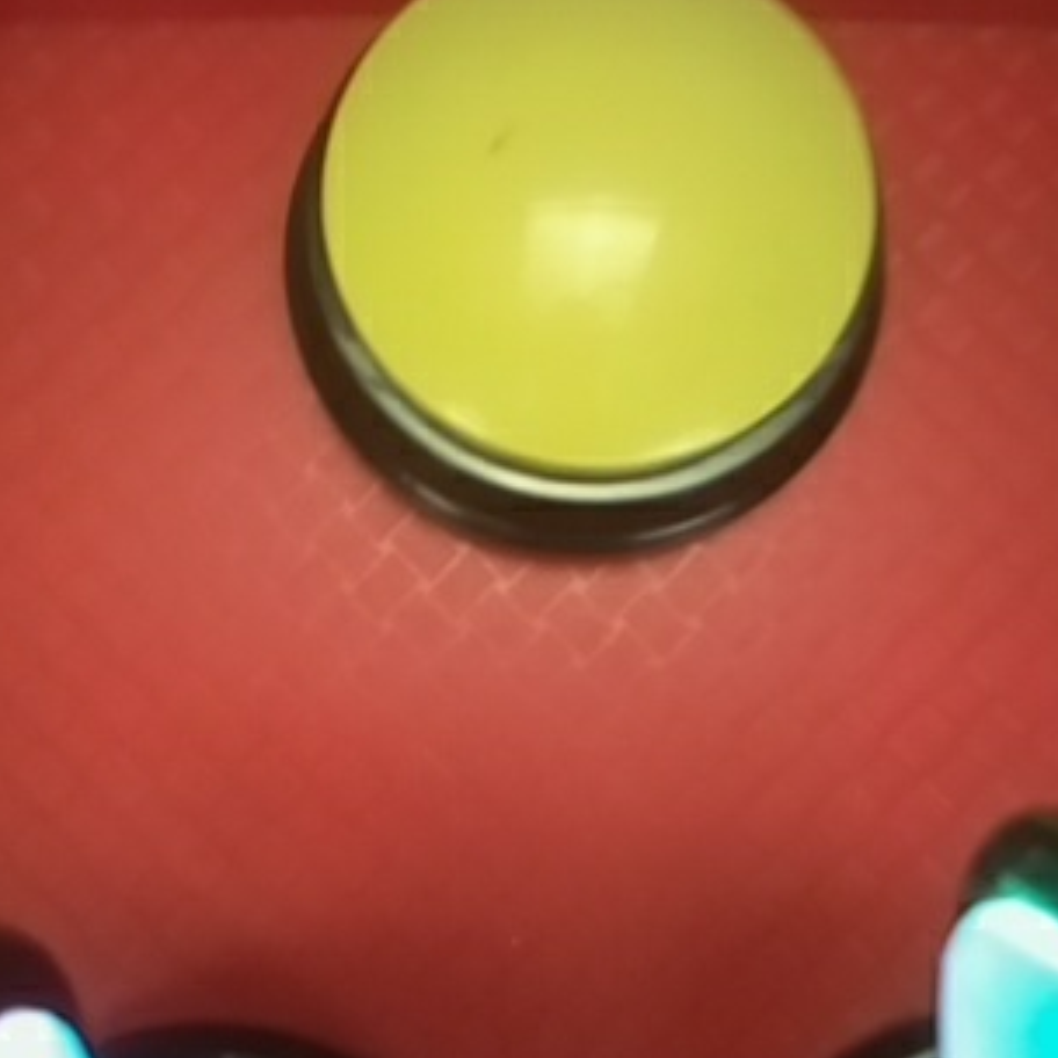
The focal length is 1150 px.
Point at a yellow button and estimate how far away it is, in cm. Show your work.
Location: (600, 200)
Edges: (370, 356), (825, 53)
Apparent size = √((825 − 370)² + (356 − 53)²) = 547 px
Real size ≈ 7.1 cm
Depth = focal length × real size / apparent size = 1150 × 7.1 / 547 = 14.9 cm
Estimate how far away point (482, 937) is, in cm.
17.3
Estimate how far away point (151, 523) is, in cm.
17.5
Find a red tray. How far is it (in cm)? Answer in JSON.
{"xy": [88, 662], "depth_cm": 17.4}
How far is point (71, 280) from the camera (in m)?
0.18
